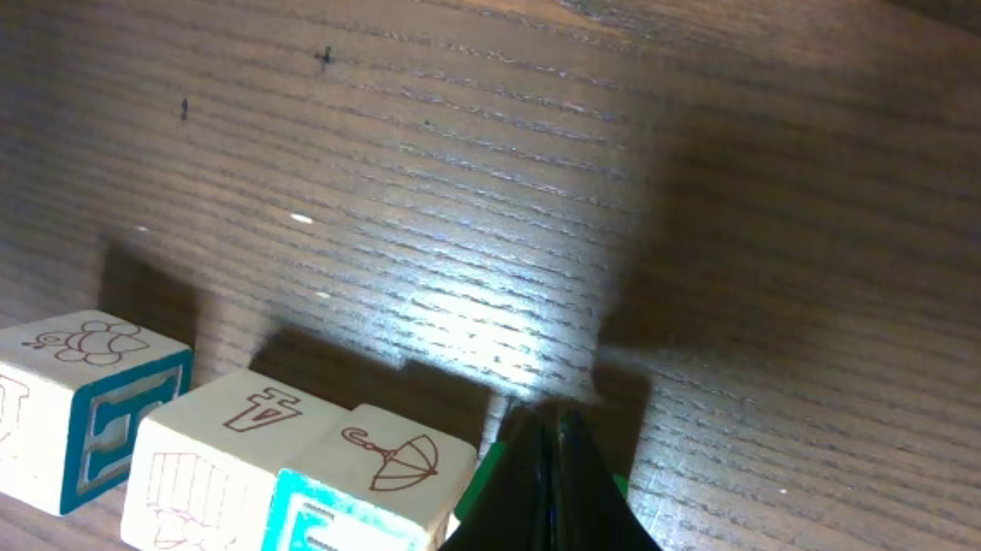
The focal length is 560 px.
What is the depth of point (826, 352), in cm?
10.7
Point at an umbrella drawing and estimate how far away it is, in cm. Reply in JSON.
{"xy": [407, 462], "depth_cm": 11.1}
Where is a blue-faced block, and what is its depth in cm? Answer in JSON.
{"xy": [81, 402], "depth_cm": 11.0}
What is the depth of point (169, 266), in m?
0.134
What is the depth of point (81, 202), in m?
0.137
